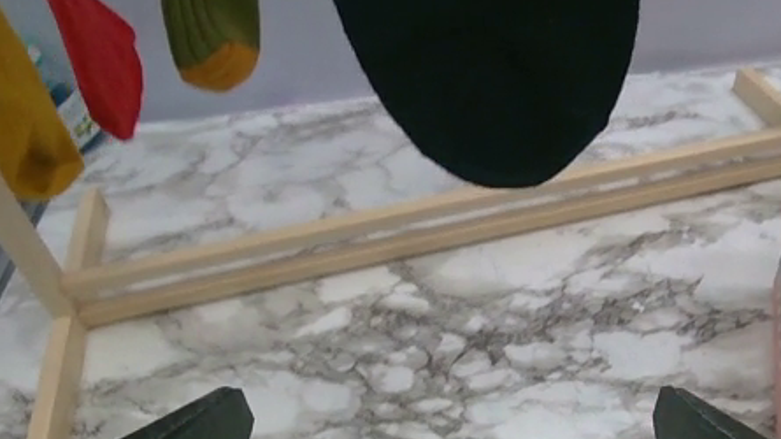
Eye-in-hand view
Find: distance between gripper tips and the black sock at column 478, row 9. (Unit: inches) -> 4.2
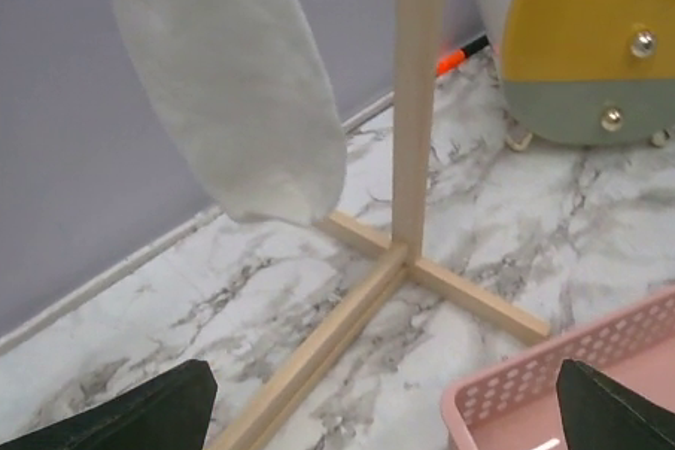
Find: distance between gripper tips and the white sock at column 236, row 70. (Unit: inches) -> 5.3
